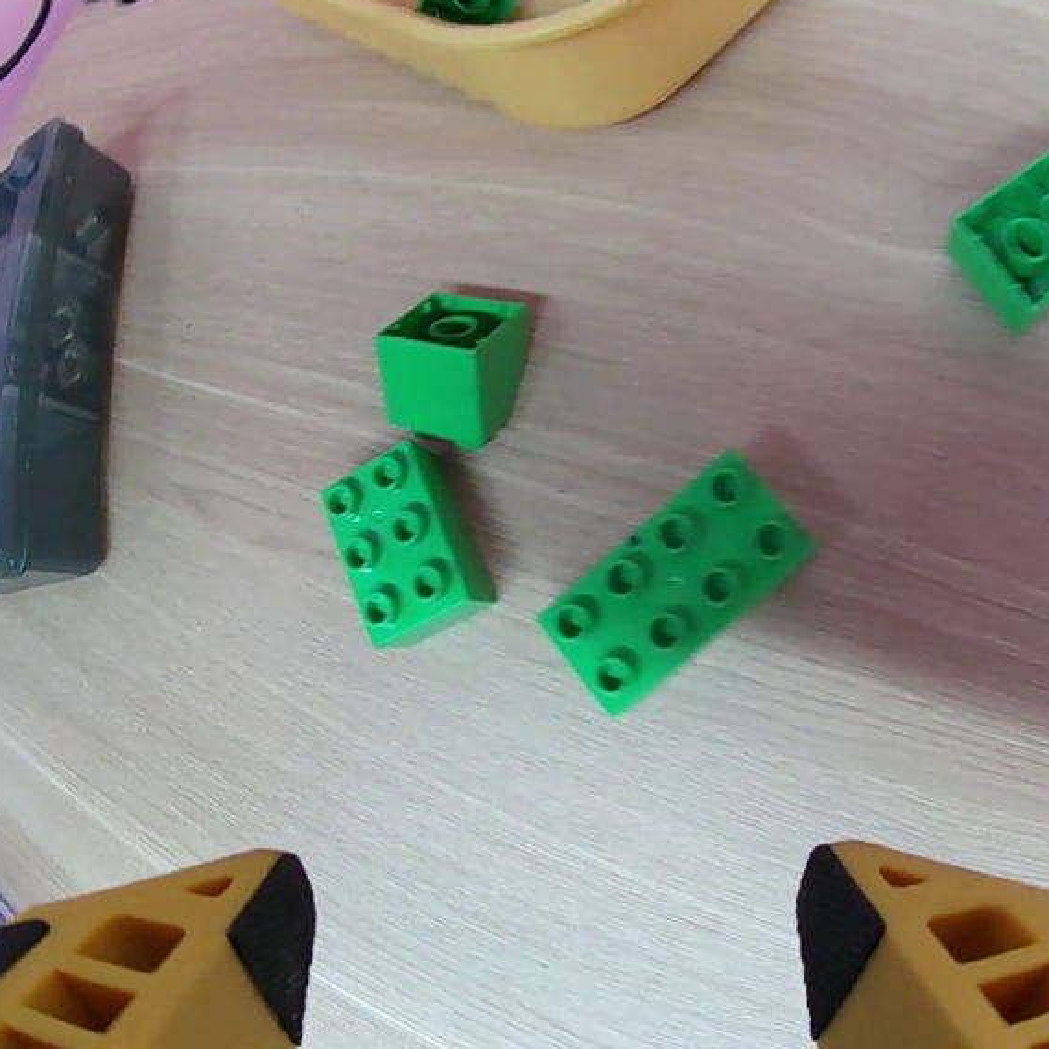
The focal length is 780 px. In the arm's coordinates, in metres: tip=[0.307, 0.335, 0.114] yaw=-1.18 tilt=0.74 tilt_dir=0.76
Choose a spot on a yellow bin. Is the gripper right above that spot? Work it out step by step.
Yellow bin: pixel (577, 61)
Where the gripper would land: (686, 779)
Offset right in the picture ≈ -0.009 m
Offset up in the picture ≈ 0.182 m
Picture right, in the arm's axes = (cos(yaw), sin(yaw)) = (cos(-1.18), sin(-1.18)) = (0.381, -0.925)
Picture up, in the arm's axes = (-sin(yaw), cos(yaw)) = (0.925, 0.381)
Move = offset right × picture right + offset up × picture up = -0.009 × (0.381, -0.925) + 0.182 × (0.925, 0.381) = (0.165, 0.078) m
Goal = tip + move = (0.307, 0.335) + (0.165, 0.078) = (0.472, 0.413) m
Distance to move = √(0.165² + 0.078²) = 0.183 m
Lined up (within 0.02 m)? 0.183 ≥ 0.02, so no
